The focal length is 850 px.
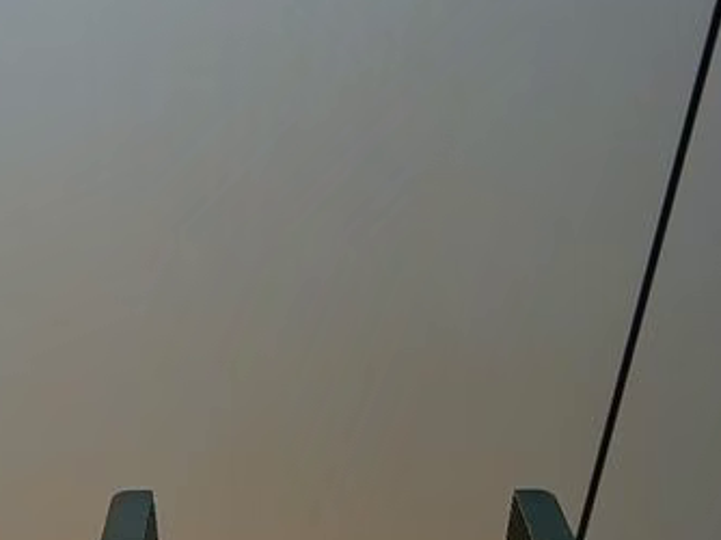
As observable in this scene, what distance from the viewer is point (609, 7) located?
36.8cm

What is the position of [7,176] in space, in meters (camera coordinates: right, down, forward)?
(-0.162, -0.043, 0.381)

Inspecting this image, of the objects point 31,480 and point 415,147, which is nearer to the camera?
point 415,147

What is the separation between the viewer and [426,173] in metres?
0.382

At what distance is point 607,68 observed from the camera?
0.373m

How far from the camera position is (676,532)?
0.421 metres

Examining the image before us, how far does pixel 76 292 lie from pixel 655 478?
291 mm

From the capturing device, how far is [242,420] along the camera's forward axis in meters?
0.408

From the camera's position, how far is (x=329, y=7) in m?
0.367

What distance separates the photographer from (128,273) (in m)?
0.391

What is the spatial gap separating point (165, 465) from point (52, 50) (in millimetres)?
202

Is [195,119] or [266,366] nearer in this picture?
[195,119]

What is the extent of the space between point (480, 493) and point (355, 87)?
0.202 m

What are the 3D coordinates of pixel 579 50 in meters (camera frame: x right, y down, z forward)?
(0.090, -0.090, 0.371)

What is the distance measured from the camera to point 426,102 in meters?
0.375

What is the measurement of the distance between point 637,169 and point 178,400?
0.234 metres

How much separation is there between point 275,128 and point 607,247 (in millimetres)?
156

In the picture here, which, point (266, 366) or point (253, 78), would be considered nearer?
point (253, 78)

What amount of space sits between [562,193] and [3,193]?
0.827 feet

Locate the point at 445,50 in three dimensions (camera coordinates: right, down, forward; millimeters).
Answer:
(35, -91, 371)

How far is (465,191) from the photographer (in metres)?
0.384
